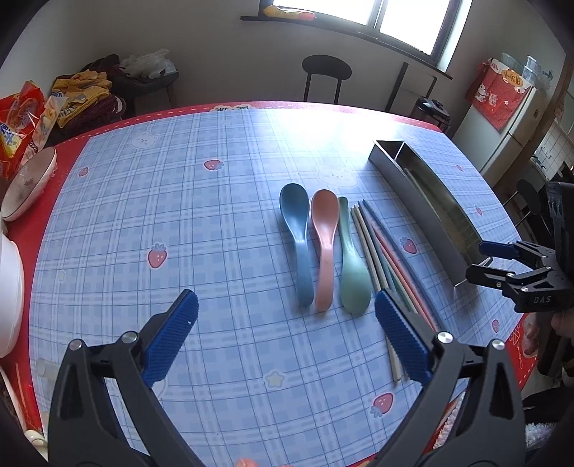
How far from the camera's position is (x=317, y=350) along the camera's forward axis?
0.19 m

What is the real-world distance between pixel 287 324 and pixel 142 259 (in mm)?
175

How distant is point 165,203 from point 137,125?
0.27 metres

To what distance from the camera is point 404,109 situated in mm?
1329

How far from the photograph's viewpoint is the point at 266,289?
221mm

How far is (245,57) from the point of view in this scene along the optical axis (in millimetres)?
850

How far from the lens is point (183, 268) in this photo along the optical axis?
21.7cm

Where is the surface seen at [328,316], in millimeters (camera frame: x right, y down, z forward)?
(42, 88, 213)

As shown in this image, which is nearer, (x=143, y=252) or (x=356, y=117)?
(x=143, y=252)

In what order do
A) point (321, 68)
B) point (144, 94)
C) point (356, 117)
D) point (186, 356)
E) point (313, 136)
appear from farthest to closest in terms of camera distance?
1. point (321, 68)
2. point (144, 94)
3. point (356, 117)
4. point (313, 136)
5. point (186, 356)

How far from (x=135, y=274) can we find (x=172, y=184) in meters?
0.14

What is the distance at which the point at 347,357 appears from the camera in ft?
0.62

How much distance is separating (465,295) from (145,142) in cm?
60.1

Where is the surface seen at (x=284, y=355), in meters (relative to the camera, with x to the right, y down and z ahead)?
(-0.002, 0.117, 0.185)

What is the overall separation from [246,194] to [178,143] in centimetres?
17.5

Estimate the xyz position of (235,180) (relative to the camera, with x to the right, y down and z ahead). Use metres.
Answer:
(-0.072, -0.069, 0.298)

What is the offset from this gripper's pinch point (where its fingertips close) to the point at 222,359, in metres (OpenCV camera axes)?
(-0.060, 0.084, 0.043)

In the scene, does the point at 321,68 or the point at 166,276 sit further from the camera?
the point at 321,68

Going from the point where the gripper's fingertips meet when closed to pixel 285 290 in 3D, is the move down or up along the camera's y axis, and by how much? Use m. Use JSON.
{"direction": "down", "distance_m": 0.026}

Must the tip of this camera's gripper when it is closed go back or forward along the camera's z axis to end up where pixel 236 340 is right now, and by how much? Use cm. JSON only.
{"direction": "forward", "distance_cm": 5.6}

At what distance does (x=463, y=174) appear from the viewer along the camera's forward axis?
447 millimetres

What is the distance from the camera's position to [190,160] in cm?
31.0

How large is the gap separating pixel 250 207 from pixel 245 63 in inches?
40.76

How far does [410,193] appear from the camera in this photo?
0.30 meters

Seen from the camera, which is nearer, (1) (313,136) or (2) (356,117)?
(1) (313,136)

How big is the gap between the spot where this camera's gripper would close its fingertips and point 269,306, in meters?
0.09

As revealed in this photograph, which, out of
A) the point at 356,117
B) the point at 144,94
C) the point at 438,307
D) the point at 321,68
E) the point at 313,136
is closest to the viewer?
the point at 438,307
